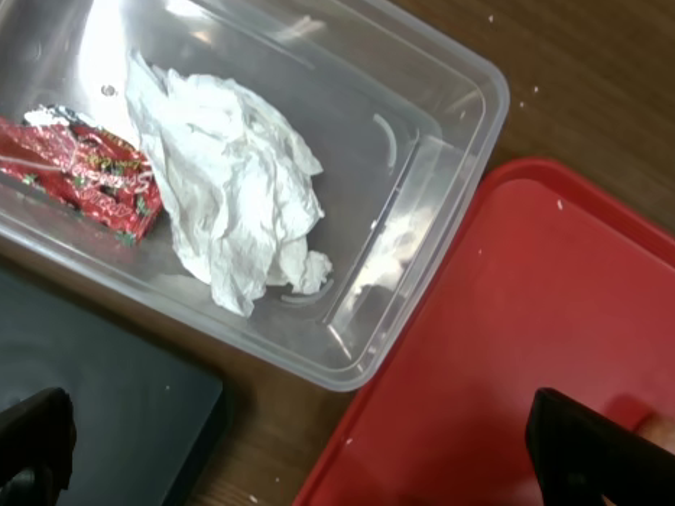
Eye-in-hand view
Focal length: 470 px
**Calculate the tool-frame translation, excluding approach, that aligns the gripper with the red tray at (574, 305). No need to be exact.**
The alignment correction needed for the red tray at (574, 305) in the gripper's own frame is 206 millimetres to the right and 124 millimetres down.

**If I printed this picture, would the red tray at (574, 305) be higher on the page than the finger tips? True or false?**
True.

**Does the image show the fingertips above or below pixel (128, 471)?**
The fingertips appear above pixel (128, 471) in the image.

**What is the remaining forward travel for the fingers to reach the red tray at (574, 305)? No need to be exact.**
The approach-axis offset between the TCP and the red tray is 229 millimetres.

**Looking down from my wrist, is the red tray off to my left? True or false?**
false

